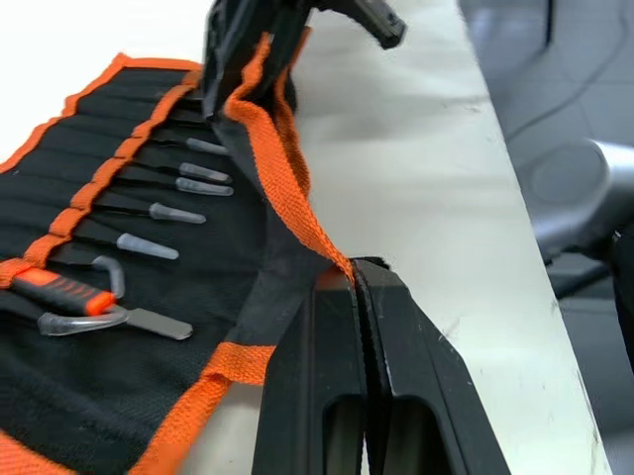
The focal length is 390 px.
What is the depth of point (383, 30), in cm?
17.0
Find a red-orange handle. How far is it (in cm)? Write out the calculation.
Position in the image: (73, 297)
Edge pixels: (58, 309), (69, 278)
Size in the image = sqrt((69 - 58)^2 + (309 - 278)^2) = 33 px
Physical size ≈ 1.2 cm
Depth = focal length * physical size / size in the image = 390 * 1.2 / 33 = 14.2 cm
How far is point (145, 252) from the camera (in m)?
0.149
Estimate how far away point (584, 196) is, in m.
0.322
